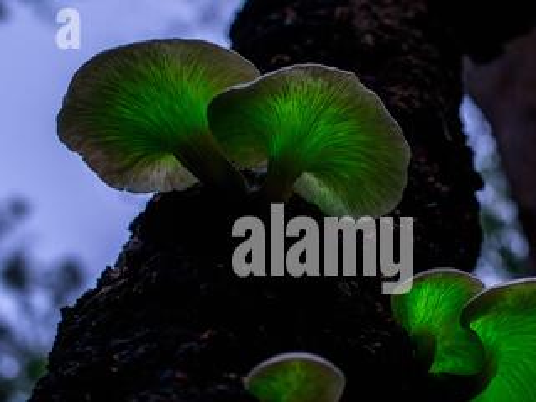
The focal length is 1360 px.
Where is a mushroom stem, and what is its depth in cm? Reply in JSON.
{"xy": [210, 165], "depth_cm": 71.3}
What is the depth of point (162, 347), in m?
0.661
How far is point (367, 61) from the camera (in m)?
0.904
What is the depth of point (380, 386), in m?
0.691
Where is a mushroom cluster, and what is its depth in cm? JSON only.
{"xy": [232, 126], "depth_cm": 70.9}
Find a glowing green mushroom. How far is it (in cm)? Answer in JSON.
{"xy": [526, 370], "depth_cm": 78.6}
